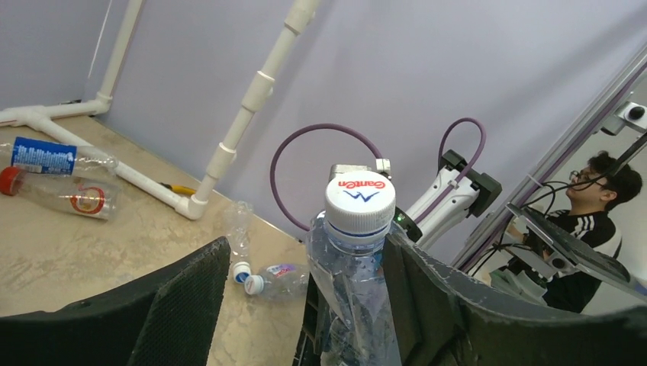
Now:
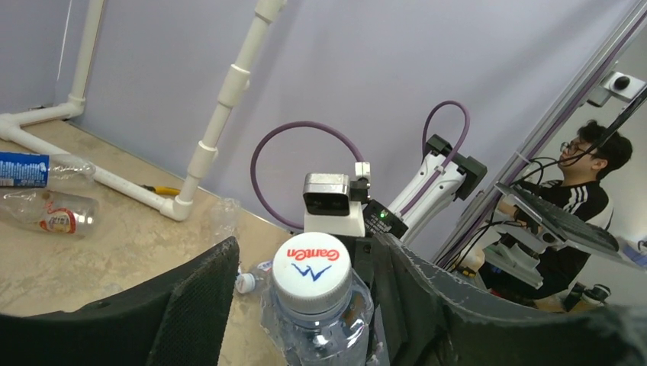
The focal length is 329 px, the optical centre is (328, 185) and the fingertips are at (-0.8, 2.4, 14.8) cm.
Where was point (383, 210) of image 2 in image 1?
[400, 214]
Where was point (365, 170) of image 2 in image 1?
[386, 165]
